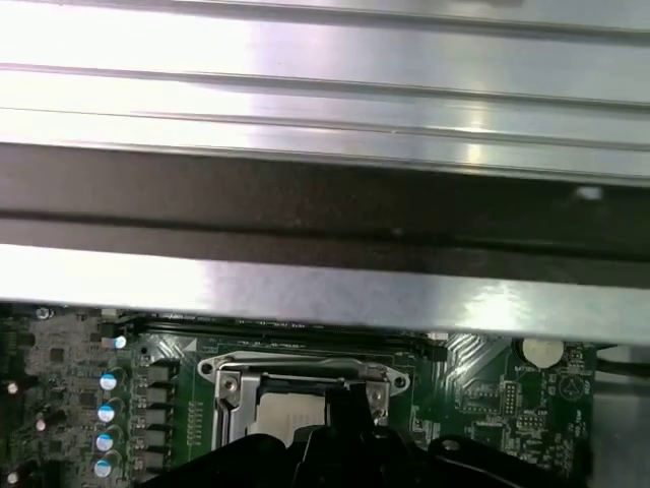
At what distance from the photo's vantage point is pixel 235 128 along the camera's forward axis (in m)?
0.226

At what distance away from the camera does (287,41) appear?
221mm

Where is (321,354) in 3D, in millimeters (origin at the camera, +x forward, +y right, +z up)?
(194, -1, -51)

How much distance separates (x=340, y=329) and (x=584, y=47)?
204mm

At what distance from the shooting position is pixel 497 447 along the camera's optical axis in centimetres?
19.6

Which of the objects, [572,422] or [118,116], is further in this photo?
[118,116]

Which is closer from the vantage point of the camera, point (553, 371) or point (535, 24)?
point (553, 371)

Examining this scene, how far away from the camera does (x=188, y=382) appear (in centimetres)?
19.6

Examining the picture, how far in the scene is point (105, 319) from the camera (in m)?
0.187

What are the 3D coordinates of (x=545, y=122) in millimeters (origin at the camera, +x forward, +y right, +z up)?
(225, 125, 71)

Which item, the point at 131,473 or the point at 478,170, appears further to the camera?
the point at 478,170

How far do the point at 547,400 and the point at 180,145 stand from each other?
0.233m

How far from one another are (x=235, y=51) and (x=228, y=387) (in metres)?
0.178

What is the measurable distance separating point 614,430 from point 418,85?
0.211m

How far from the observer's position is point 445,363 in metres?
0.196

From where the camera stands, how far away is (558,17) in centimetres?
21.8

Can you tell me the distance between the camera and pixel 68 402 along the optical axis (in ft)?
0.643
